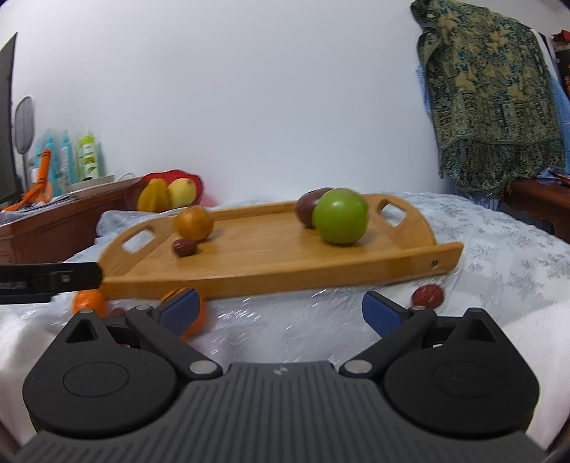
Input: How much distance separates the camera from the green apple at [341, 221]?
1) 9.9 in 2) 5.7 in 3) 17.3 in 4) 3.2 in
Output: 1) 9.9 in
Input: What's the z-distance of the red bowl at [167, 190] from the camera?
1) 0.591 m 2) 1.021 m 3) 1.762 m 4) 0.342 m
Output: 1) 0.591 m
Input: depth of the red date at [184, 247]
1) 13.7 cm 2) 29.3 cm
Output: 2) 29.3 cm
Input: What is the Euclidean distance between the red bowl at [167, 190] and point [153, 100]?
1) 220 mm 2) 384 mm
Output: 2) 384 mm
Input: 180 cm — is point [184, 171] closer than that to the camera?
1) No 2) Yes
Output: 2) Yes
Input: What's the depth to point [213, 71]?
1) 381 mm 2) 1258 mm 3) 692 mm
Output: 3) 692 mm
